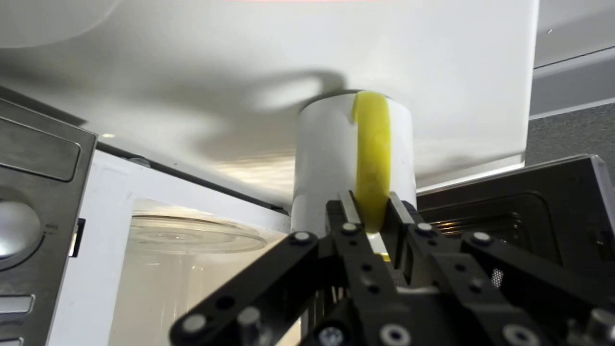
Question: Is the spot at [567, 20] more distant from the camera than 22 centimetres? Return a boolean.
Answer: True

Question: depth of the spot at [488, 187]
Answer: Approximately 32.0 centimetres.

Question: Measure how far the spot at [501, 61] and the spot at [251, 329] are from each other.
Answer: Approximately 18.5 centimetres.

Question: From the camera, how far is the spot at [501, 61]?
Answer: Approximately 18.0 centimetres.

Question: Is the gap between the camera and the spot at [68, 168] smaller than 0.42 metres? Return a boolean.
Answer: True

